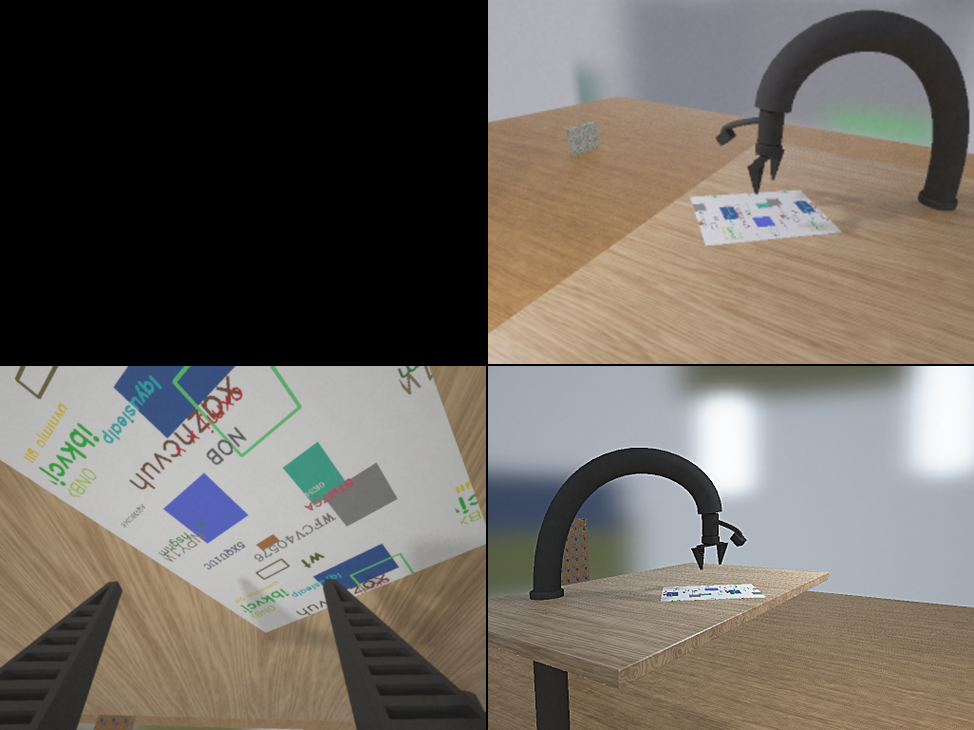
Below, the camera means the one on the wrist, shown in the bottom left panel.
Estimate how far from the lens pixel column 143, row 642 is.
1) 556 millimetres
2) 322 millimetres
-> 2) 322 millimetres
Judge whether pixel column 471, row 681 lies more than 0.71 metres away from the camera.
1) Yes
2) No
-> 2) No
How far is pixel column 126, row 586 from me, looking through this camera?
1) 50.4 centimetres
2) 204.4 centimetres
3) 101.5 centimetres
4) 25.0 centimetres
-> 4) 25.0 centimetres
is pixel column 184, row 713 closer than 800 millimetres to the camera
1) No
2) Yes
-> 2) Yes
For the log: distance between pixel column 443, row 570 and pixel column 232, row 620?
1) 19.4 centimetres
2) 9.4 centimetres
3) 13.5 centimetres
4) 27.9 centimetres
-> 1) 19.4 centimetres
